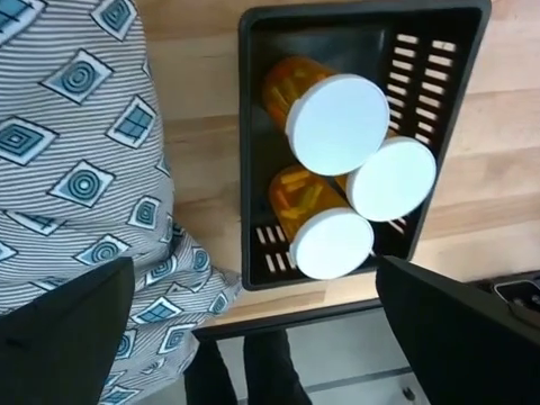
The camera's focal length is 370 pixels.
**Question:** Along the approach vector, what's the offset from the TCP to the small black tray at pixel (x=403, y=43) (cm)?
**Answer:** Looks like 11.6 cm.

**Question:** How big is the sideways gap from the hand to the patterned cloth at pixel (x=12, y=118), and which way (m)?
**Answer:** Approximately 0.073 m to the left.

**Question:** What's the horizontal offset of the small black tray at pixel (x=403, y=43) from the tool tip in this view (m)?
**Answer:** Close to 0.085 m to the right.

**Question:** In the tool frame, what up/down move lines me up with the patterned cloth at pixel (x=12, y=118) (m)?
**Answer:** Move the gripper 0.043 m up.

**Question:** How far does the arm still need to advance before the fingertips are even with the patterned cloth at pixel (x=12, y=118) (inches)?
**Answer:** Still 0.5 in.

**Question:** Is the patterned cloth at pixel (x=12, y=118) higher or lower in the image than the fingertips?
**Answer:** In the image, the patterned cloth at pixel (x=12, y=118) appears higher than the fingertips.

